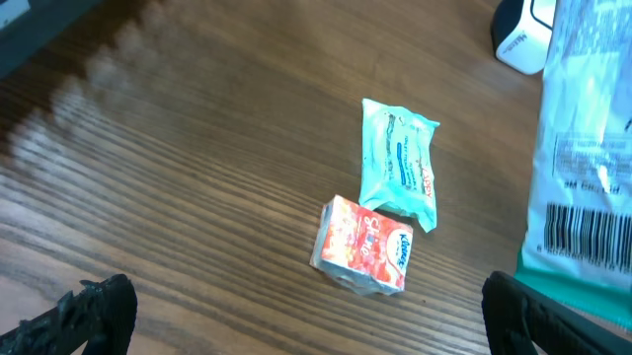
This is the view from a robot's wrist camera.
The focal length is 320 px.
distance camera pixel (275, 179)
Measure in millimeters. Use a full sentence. From the lens, pixel (275, 179) is about 267 millimeters away.
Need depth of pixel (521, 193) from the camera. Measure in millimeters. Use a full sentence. Pixel (521, 193) has a depth from the camera of 387 millimeters.
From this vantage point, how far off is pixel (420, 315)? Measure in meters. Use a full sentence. Pixel (420, 315) is at a depth of 0.267 meters.
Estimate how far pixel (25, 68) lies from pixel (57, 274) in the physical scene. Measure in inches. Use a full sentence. The estimated distance from pixel (25, 68) to pixel (57, 274) is 6.0 inches.
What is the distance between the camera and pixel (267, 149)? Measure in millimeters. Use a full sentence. Seen from the camera, pixel (267, 149) lies at a depth of 276 millimeters.
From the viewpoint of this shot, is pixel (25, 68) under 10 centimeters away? no
